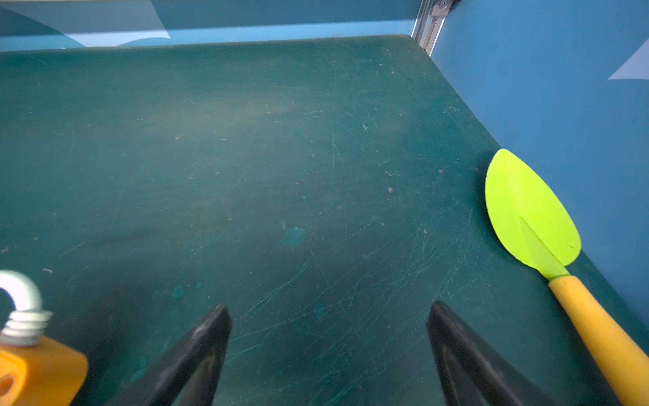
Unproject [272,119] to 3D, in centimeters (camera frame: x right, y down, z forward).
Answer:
(-6.0, -8.0, 26.6)

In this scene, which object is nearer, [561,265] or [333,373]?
[333,373]

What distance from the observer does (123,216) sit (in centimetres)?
18.9

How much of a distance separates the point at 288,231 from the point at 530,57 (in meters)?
0.331

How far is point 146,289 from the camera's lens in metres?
0.160

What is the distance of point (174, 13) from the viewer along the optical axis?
12.91 inches

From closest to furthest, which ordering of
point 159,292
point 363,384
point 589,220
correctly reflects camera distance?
point 363,384 → point 159,292 → point 589,220

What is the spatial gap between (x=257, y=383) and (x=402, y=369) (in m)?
0.090

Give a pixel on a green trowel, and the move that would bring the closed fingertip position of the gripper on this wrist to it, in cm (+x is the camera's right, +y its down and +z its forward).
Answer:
[530,211], offset (18.9, -3.4, 11.3)

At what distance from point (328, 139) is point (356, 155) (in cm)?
3.6

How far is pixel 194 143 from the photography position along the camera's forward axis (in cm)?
23.8

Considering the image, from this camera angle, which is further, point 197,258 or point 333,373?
point 197,258

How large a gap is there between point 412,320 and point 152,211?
22.1 cm

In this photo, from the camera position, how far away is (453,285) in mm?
173

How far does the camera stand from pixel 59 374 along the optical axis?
104mm

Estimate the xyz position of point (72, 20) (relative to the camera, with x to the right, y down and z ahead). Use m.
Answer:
(-0.344, -0.217, 0.309)

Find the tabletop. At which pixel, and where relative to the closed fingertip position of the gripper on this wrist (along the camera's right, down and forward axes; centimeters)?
(281, 158), offset (-4.5, -8.3, 13.8)

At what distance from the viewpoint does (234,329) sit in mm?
150

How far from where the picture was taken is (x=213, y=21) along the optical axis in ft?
1.134
